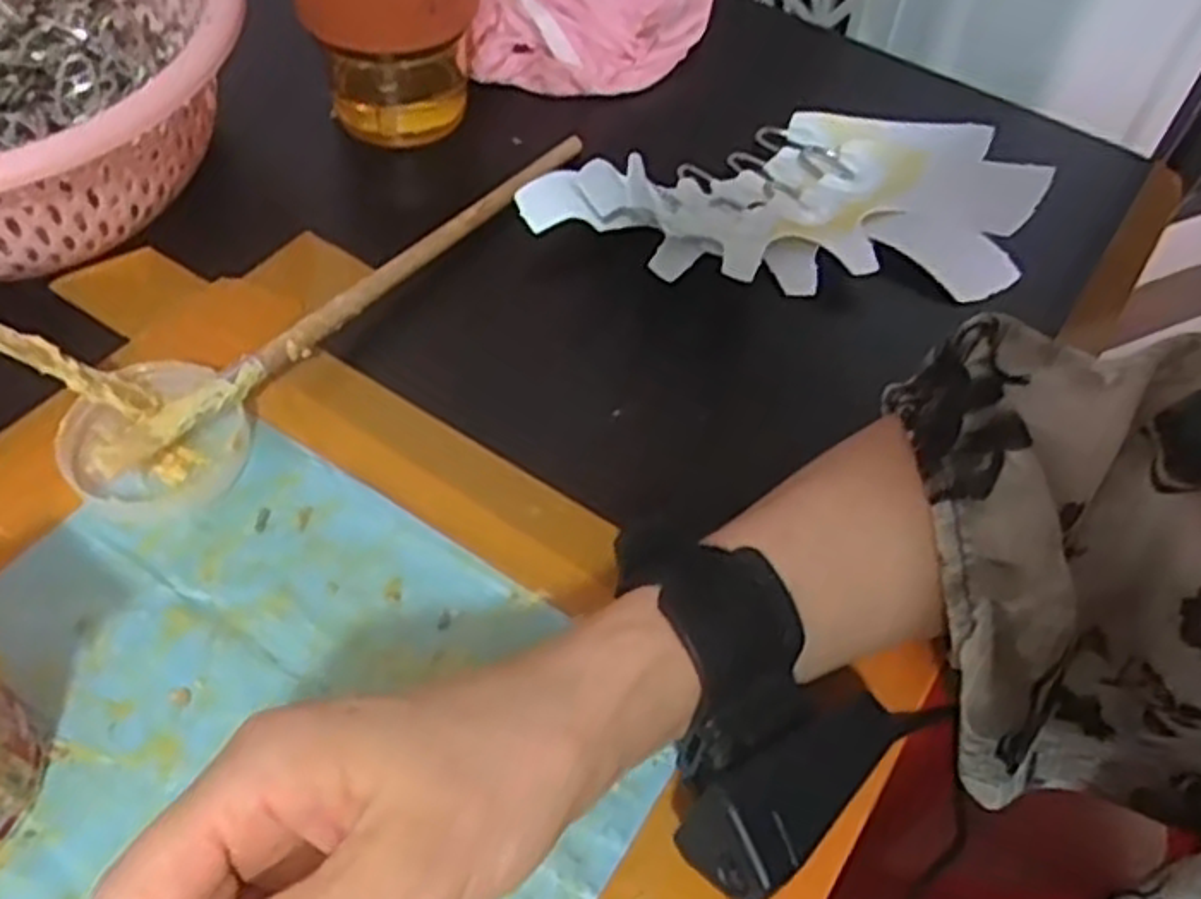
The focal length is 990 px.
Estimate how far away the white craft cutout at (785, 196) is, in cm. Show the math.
Opposite edges: (517, 193), (1034, 213)
Physical size ≈ 24.5 cm
Size in pixels = √((1034 - 517)² + (213 - 193)²) = 517 px
Distance from the camera = focal length × physical size / size in pixels = 990 × 24.5 / 517 = 46.9 cm
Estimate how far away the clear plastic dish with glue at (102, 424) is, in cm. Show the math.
Opposite edges: (54, 440), (250, 439)
Physical size ≈ 7.5 cm
Size in pixels = √((250 - 54)² + (440 - 439)²) = 196 px
Distance from the camera = focal length × physical size / size in pixels = 990 × 7.5 / 196 = 37.9 cm
